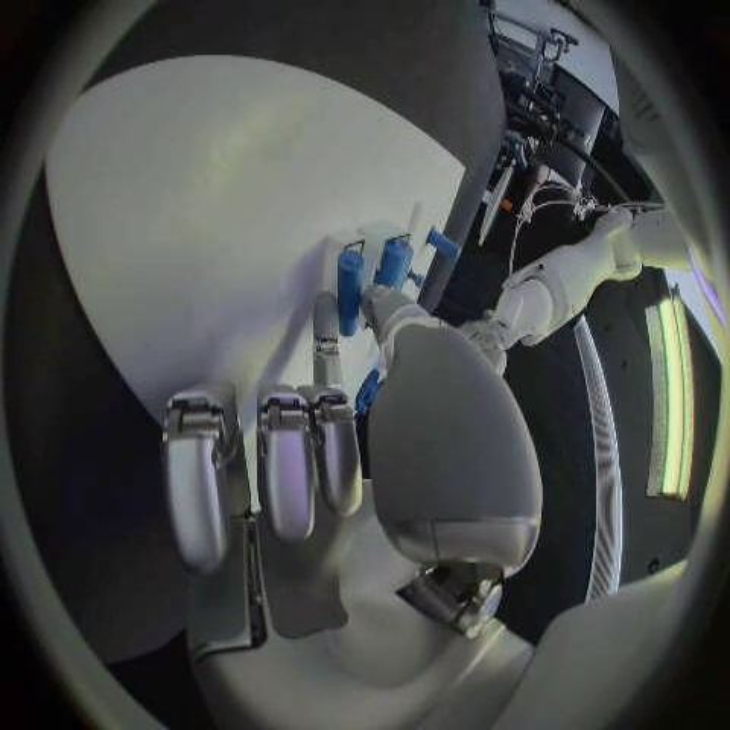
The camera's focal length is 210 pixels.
**Question:** depth from camera for the point at (438, 241)
**Answer:** About 210 millimeters.

**Question:** Are the camera and the point at (247, 238) separated by more than 30 millimeters?
**Answer:** Yes.

**Question:** What is the distance between the camera and the point at (210, 282)?
**Answer:** About 67 millimeters.

**Question:** The point at (199, 207) nearer to the lens than the point at (199, 353)?
**Answer:** Yes.

**Question:** depth from camera for the point at (466, 201)
**Answer:** About 343 millimeters.

**Question:** How much distance separates the camera from the point at (225, 338)?
**Answer:** About 87 millimeters.

